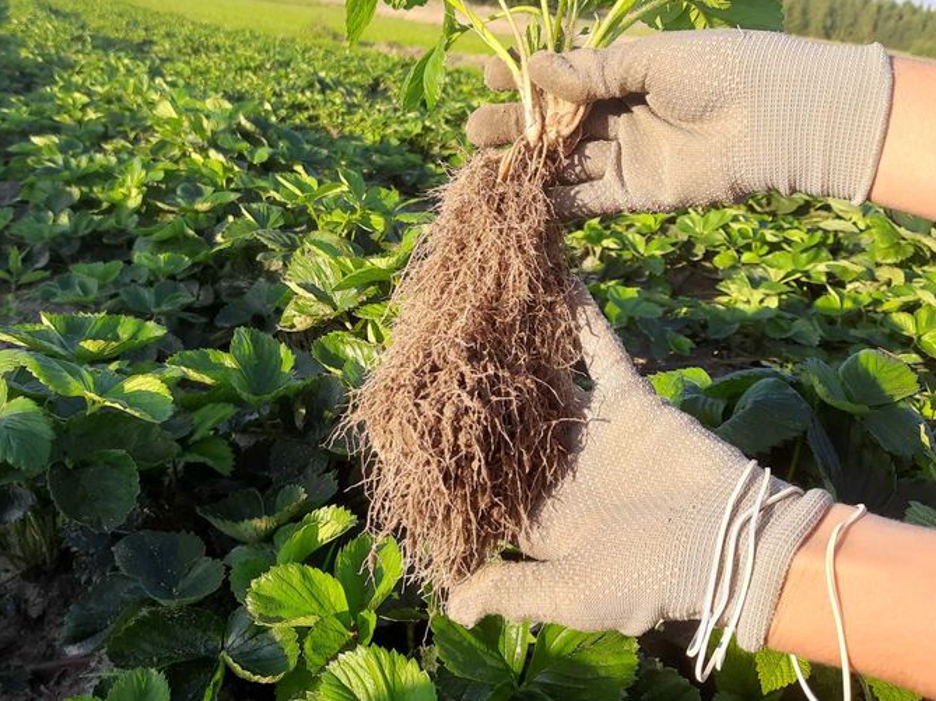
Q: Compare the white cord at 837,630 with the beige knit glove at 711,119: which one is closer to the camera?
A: That's the white cord.
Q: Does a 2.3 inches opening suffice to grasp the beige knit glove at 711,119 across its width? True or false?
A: False.
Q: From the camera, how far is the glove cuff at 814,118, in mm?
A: 393 millimeters from the camera.
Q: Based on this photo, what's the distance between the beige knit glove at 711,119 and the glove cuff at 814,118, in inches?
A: Straight line: 2.0 inches.
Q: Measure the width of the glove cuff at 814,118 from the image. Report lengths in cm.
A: Just about 6.7 centimeters.
